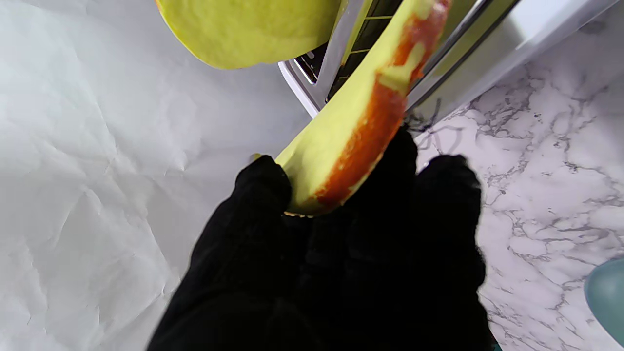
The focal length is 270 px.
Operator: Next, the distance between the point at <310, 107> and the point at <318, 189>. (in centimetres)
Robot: Best guess: 15.6 cm.
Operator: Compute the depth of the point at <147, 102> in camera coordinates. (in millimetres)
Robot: 648 mm from the camera.
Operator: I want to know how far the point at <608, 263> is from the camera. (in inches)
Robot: Roughly 9.6 in.
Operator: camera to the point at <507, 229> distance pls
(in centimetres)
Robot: Around 35.4 cm.
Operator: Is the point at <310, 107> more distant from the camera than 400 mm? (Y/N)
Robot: N
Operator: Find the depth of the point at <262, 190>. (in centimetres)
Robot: Close to 10.9 cm.
